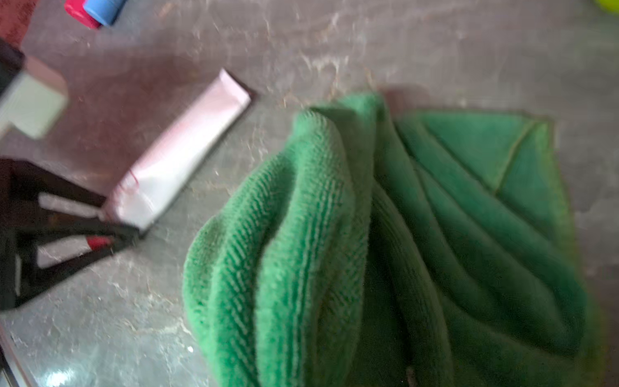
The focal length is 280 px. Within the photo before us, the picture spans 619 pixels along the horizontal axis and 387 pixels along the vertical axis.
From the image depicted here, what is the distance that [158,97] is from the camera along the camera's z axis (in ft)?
0.810

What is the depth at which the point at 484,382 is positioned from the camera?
0.120 m

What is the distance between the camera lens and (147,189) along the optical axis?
21.0 cm

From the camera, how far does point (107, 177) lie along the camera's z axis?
255mm

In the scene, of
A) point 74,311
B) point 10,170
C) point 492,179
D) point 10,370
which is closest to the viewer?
point 492,179

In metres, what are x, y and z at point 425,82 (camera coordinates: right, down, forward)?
(0.062, -0.057, 0.156)

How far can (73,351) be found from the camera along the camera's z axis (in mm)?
227

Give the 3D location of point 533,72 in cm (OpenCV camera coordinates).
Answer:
(10.3, -5.3, 13.9)

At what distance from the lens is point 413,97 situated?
0.516 ft

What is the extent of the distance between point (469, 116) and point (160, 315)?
0.229 metres

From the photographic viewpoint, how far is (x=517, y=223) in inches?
4.99

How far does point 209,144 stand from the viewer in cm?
20.7

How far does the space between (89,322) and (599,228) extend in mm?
334

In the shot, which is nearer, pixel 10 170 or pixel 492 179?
pixel 492 179

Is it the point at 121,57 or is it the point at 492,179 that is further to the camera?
the point at 121,57

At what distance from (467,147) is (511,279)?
56 mm

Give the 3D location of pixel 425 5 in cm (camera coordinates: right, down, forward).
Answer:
(6.6, -10.2, 16.4)

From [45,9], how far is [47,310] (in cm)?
47.5

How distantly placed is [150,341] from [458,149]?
231 mm

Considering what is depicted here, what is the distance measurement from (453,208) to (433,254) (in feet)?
0.071

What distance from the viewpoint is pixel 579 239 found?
123 mm

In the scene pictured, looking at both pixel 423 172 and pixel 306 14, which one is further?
pixel 306 14

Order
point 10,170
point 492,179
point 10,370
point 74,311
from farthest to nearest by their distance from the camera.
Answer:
point 10,370
point 74,311
point 10,170
point 492,179
